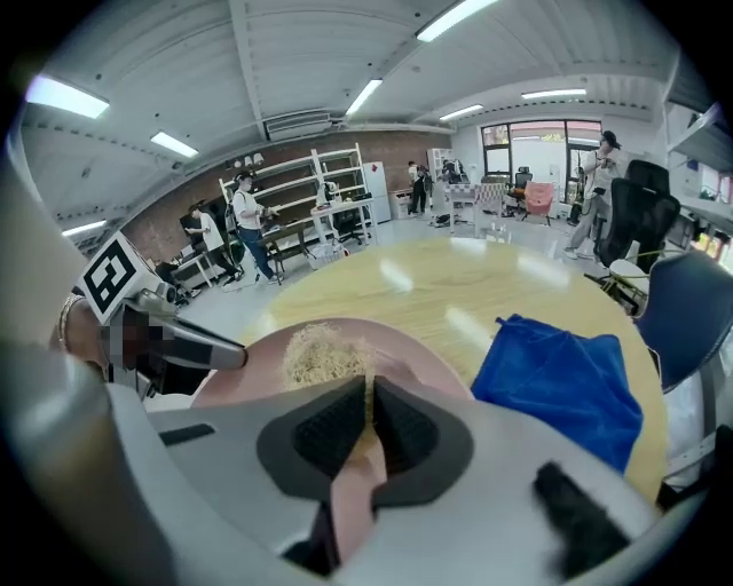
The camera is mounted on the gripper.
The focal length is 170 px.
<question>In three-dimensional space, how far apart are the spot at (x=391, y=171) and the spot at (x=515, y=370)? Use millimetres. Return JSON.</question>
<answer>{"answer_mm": 5440}</answer>
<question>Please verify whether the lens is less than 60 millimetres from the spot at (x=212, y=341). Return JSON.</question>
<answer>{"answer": false}</answer>
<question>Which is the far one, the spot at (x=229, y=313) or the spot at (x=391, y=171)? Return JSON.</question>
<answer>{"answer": "spot at (x=391, y=171)"}</answer>
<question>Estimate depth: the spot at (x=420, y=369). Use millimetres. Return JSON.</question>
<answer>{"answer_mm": 136}</answer>
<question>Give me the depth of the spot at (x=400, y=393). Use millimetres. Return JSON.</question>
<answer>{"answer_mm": 86}</answer>
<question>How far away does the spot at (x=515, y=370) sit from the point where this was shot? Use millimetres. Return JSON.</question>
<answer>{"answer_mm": 116}</answer>
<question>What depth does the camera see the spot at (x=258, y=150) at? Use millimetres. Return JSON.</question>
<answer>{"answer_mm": 2861}</answer>
